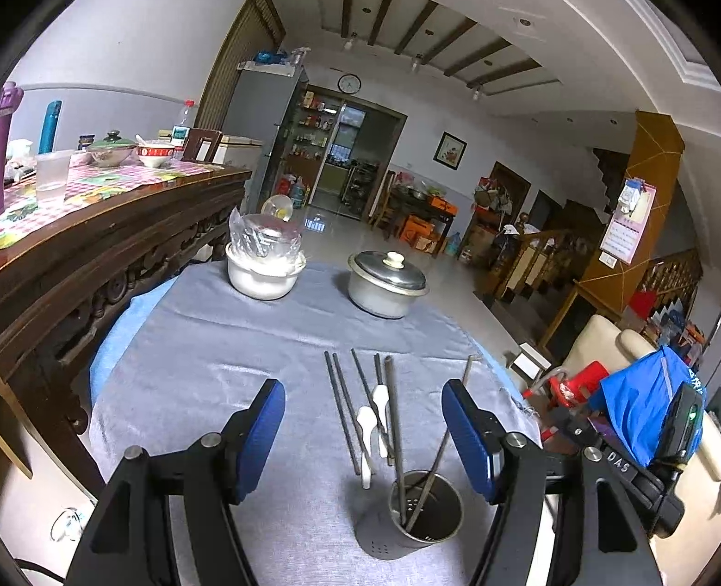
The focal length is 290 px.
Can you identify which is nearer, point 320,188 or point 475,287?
point 475,287

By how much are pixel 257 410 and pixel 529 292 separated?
12.575ft

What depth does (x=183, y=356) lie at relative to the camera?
14.41 inches

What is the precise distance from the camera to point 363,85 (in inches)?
146.42

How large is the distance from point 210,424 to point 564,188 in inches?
264.28

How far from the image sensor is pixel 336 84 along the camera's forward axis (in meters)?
3.680

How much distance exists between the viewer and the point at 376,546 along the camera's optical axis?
19.8cm

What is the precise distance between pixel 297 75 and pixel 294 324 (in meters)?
2.850

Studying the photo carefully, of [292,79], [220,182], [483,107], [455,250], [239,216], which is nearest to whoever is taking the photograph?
[239,216]

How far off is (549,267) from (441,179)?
2418 mm

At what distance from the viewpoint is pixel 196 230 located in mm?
664

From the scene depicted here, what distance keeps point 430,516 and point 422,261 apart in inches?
148.67

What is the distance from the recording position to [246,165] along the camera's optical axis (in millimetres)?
2025

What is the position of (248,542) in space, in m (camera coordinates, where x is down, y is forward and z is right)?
(0.246, 0.183, -0.113)

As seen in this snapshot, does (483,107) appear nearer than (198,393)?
No

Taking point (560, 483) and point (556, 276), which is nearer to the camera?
point (560, 483)

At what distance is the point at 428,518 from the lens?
228mm

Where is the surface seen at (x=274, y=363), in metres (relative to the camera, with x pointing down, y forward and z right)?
(0.113, 0.437, -0.140)

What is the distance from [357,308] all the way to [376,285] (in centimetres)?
8.4

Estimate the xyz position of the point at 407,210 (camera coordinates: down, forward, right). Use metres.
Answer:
(-1.323, 4.397, 0.750)

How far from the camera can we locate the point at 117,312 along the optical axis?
35.6 centimetres

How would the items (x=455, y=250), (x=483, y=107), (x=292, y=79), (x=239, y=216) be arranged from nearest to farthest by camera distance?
1. (x=239, y=216)
2. (x=292, y=79)
3. (x=483, y=107)
4. (x=455, y=250)

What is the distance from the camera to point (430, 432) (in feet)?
1.357
